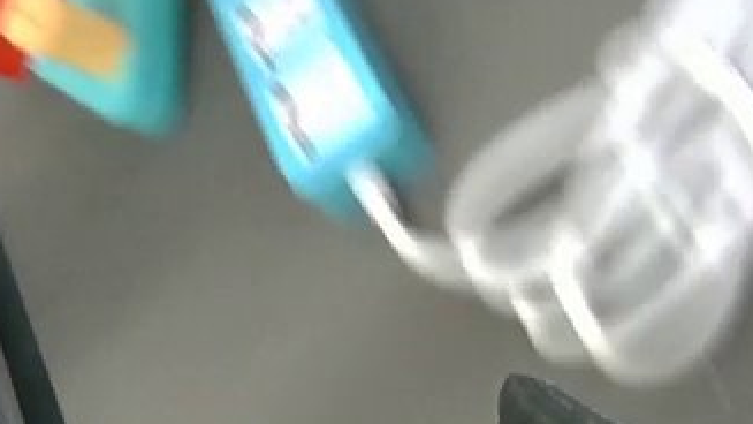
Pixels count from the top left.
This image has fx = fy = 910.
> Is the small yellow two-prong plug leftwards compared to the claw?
Yes
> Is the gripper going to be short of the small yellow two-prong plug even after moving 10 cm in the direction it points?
Yes
